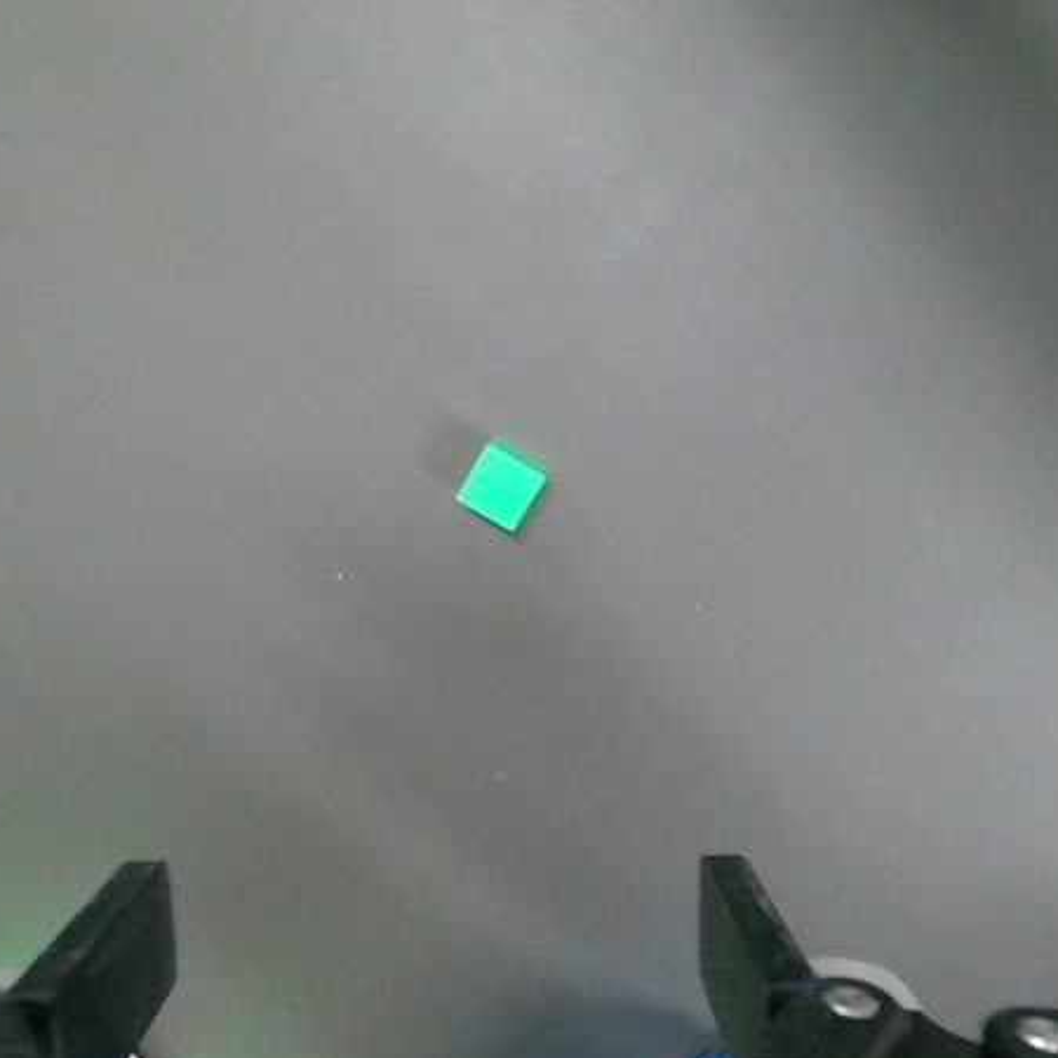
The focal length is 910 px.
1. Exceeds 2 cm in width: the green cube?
Yes.
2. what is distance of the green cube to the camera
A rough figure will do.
49 cm.
